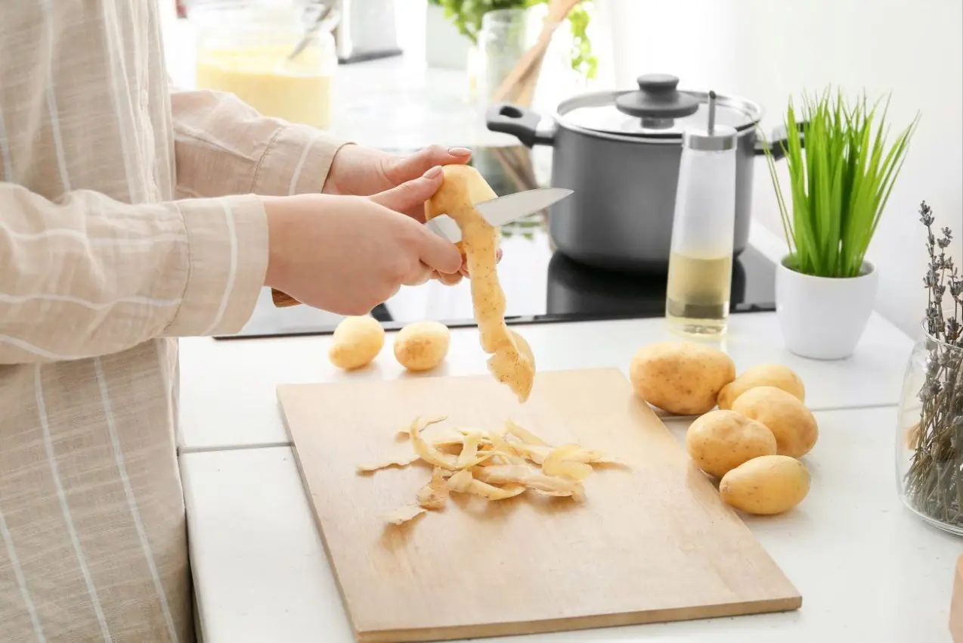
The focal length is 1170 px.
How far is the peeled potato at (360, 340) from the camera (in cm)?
108.4
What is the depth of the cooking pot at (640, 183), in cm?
127.7
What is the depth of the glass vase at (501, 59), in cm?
191.9
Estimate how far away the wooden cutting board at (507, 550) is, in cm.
79.4
